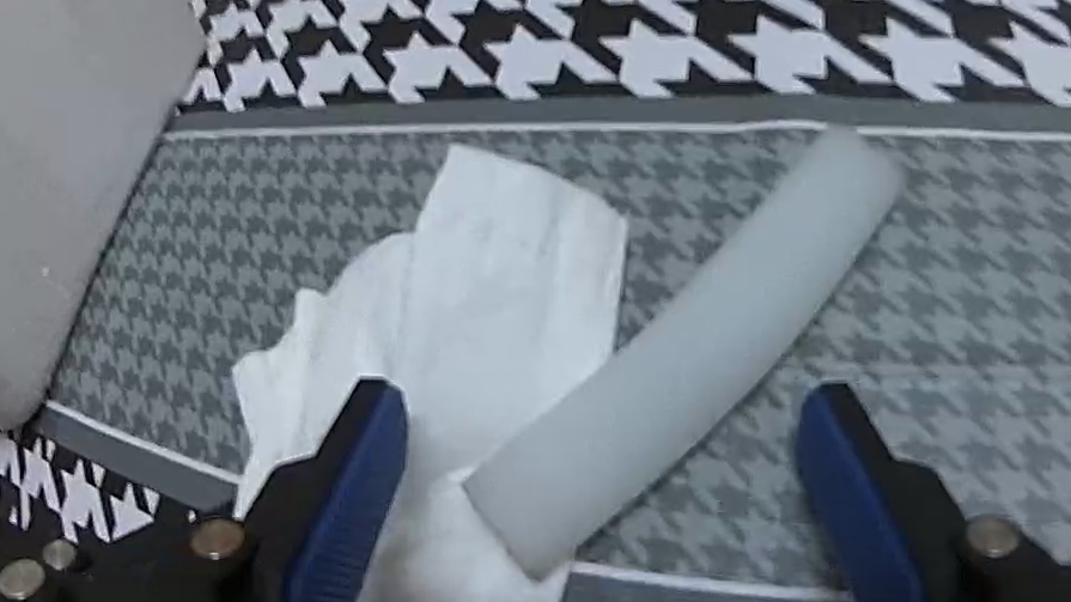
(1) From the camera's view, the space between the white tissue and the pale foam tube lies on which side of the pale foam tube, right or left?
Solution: left
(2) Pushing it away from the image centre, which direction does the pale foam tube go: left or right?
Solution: right
